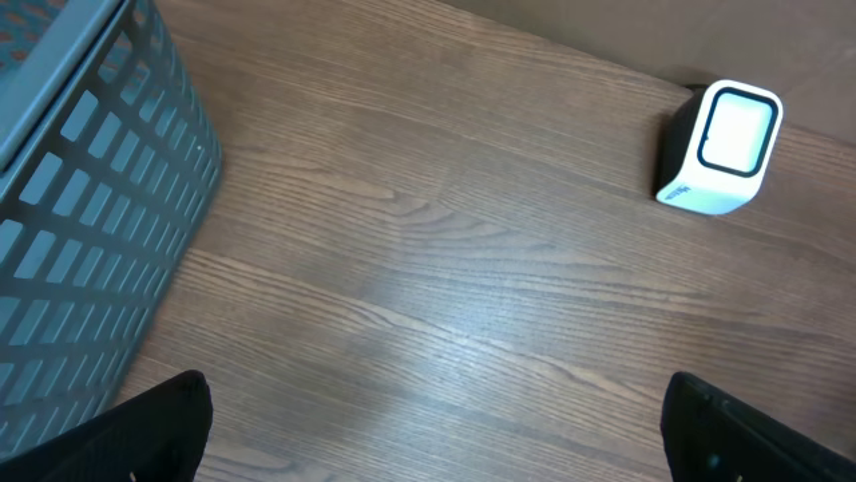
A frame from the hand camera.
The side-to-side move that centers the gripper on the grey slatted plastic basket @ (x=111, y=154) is 18.7 centimeters left.
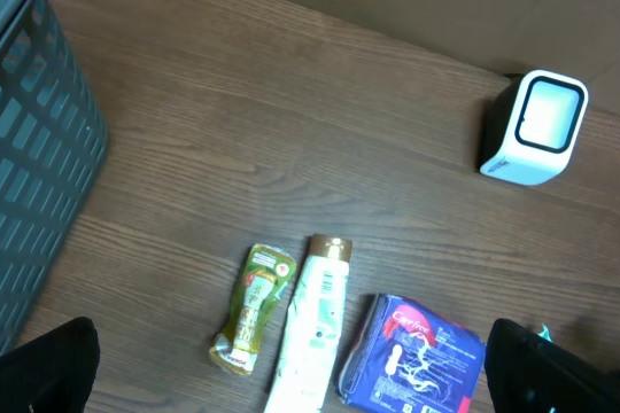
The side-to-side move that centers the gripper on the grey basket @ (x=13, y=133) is 18.8 centimeters left.
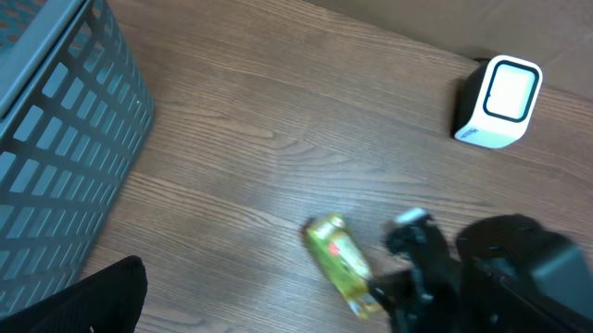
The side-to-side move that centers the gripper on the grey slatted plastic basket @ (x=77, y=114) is 18.9 centimeters left.
